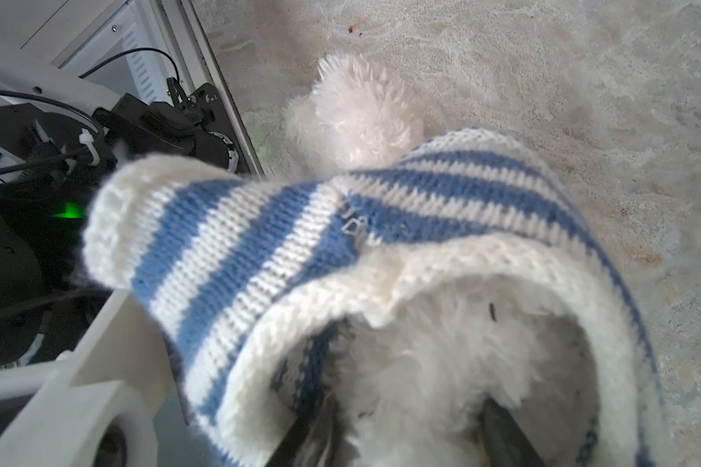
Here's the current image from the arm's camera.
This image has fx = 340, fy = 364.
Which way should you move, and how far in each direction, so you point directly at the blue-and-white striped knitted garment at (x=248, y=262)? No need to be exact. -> It needs 3 centimeters left and 5 centimeters up.
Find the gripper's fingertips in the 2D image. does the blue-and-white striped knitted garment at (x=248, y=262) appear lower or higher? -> The blue-and-white striped knitted garment at (x=248, y=262) is higher in the 2D image.
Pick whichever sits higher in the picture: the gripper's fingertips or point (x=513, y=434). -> In the picture, the gripper's fingertips appear higher than point (x=513, y=434).
